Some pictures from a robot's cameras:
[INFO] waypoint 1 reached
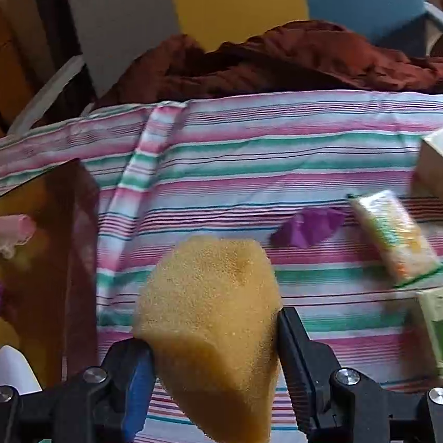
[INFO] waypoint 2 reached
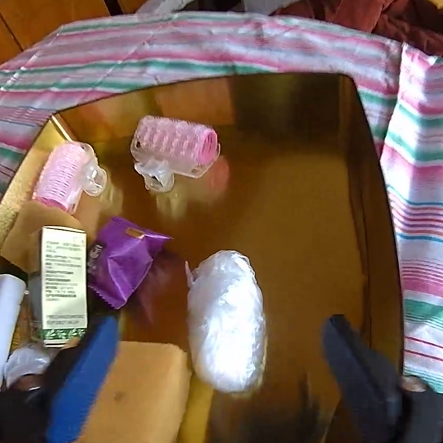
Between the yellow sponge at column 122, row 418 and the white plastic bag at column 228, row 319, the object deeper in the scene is the white plastic bag.
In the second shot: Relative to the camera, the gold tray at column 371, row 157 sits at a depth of 17 centimetres.
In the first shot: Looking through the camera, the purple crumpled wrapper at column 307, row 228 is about 26 centimetres away.
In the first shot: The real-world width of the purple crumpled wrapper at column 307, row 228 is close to 3 centimetres.
